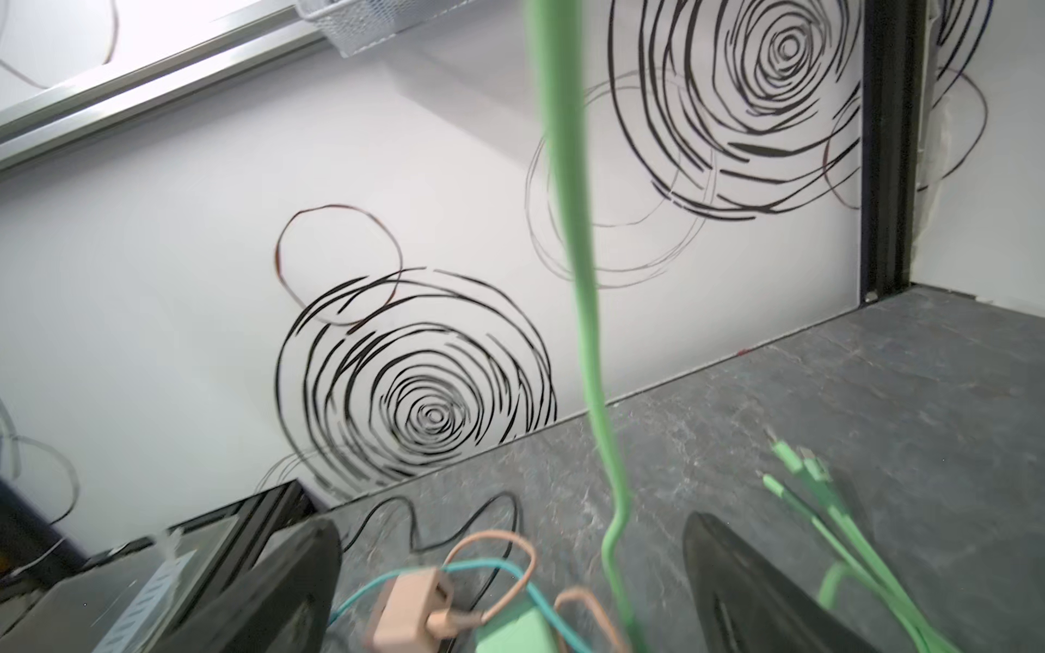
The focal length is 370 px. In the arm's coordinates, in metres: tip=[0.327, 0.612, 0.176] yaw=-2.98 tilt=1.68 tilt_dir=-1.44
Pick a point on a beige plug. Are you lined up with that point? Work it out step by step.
Beige plug: at (407, 611)
Spot straight below the gripper: below the image
Error right in the image ≈ -0.109 m
Error up in the image ≈ 0.087 m
Image right, in the arm's axes = (cos(yaw), sin(yaw)) = (cos(-2.98), sin(-2.98)) = (-0.987, -0.161)
Image up, in the arm's axes = (-sin(yaw), cos(yaw)) = (0.161, -0.987)
Move = error right * image right + error up * image up = -0.109 * (-0.987, -0.161) + 0.087 * (0.161, -0.987) = (0.122, -0.068) m
New position = tip + move = (0.327, 0.612) + (0.122, -0.068) = (0.449, 0.544) m
Length of the move = sqrt(0.122^2 + (-0.068)^2) = 0.140 m
Lined up (within 0.02 m)? 0.140 >= 0.02, so no
